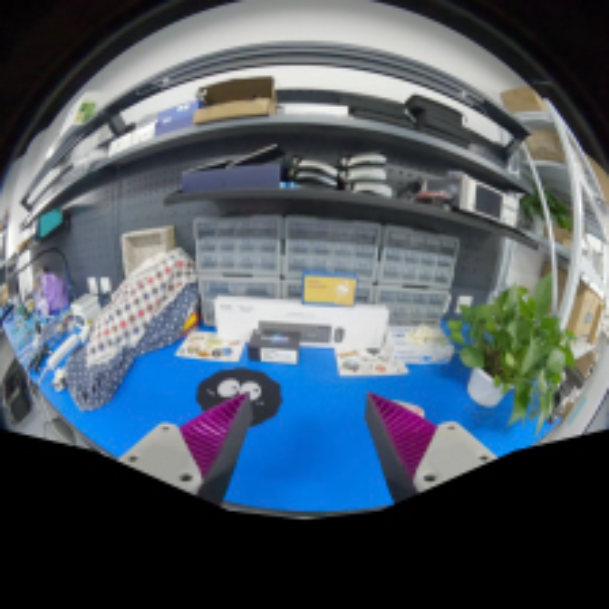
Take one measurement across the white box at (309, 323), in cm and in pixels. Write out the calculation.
True size ≈ 54.3 cm
Edges: (215, 318), (386, 328)
Apparent size = sqrt((386 - 215)^2 + (328 - 318)^2) = 171 px
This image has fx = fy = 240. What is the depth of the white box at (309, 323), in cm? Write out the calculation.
Distance from the camera = focal length * true size / apparent size = 240 * 54.3 / 171 = 76.2 cm
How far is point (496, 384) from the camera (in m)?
0.394
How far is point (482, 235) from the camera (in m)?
0.776
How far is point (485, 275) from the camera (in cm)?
85.2
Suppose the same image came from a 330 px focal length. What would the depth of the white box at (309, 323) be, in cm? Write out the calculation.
Distance from the camera = focal length * true size / apparent size = 330 * 54.3 / 171 = 104.8 cm
